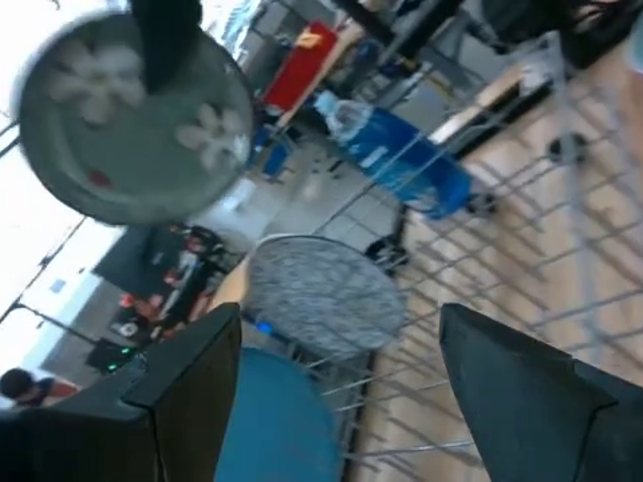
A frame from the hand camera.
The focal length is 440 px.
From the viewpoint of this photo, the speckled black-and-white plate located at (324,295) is 0.57 metres away.
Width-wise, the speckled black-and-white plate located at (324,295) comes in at 0.21 metres.
